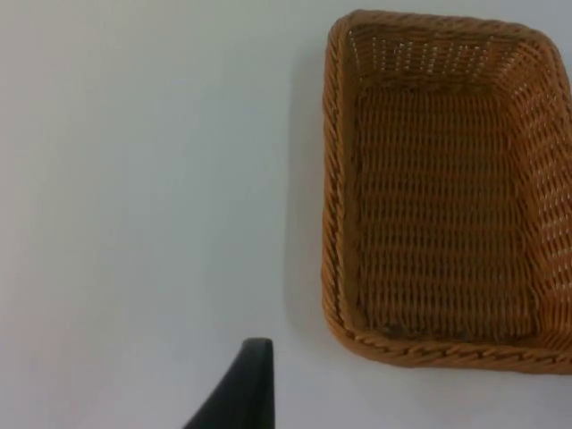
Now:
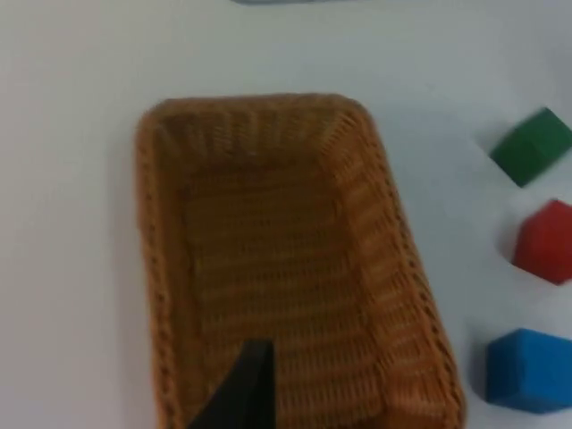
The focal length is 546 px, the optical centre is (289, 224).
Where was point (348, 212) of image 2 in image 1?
[518, 144]
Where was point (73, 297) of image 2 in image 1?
[250, 175]
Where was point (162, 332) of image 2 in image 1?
[335, 197]
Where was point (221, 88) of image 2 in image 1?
hidden
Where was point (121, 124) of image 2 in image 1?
[308, 41]
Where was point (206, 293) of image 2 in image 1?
[369, 192]
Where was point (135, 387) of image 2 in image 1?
[294, 259]
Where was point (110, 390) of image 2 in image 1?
[272, 256]
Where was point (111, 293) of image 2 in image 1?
[282, 178]
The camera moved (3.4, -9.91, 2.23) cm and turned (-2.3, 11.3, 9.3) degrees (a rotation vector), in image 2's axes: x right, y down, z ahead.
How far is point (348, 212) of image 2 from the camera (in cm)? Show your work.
Same point in image 1: (518, 144)
Lens distortion: small
Without the rotation = (518, 144) rotated by (2.3, -11.3, -9.3) degrees = (385, 101)
Shift in y = 101 − 212 = -111 px
Pixels from centre = 101 − 224 = -123 px
Depth = (focal length × move down − pixels from centre × move ahead) / shift = (546 × (-9.91) − (-123) × 2.23) / (-111) = (-5410.86 − (-274.29)) / (-111) = -5136.57 / (-111) = 46.3 cm
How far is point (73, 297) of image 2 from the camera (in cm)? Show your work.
Same point in image 1: (250, 175)
Lens distortion: small
Without the rotation = (250, 175) rotated by (2.3, -11.3, -9.3) degrees = (129, 167)
Shift in y = 167 − 297 = -130 px
Pixels from centre = 167 − 224 = -57 px
Depth = (focal length × move down − pixels from centre × move ahead) / shift = (546 × (-9.91) − (-57) × 2.23) / (-130) = (-5410.86 − (-127.11)) / (-130) = -5283.75 / (-130) = 40.6 cm
